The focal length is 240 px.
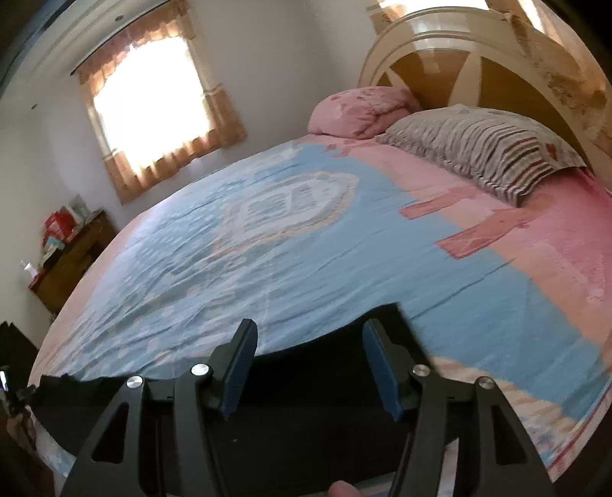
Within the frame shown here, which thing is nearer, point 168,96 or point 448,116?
point 448,116

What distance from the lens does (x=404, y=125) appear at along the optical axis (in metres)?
0.590

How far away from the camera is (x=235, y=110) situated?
1755 mm

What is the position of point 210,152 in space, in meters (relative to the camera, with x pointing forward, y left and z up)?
(1.905, 0.916, 1.056)

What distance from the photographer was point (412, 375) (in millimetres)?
68

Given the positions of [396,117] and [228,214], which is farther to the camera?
[396,117]

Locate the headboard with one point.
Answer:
(477, 50)

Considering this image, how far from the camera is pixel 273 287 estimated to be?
11.66 inches

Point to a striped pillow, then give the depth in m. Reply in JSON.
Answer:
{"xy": [482, 149], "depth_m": 0.311}

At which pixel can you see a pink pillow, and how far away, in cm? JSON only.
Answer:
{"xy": [359, 111], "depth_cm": 79.8}

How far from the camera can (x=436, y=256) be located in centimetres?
22.6

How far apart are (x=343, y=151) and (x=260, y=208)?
37.5 cm

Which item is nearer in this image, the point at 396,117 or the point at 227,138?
the point at 396,117

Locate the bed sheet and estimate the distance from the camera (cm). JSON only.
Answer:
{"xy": [267, 249], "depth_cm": 38.2}

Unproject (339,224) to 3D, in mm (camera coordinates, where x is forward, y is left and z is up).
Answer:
(365, -51, 62)

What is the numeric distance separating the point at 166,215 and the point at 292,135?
157.3cm

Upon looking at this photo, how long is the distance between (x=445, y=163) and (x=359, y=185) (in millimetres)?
215

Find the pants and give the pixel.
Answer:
(306,401)

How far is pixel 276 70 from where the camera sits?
5.226ft

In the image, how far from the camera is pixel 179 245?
21.31 inches

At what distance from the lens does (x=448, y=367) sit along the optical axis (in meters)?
0.129

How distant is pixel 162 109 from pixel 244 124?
86.6 cm
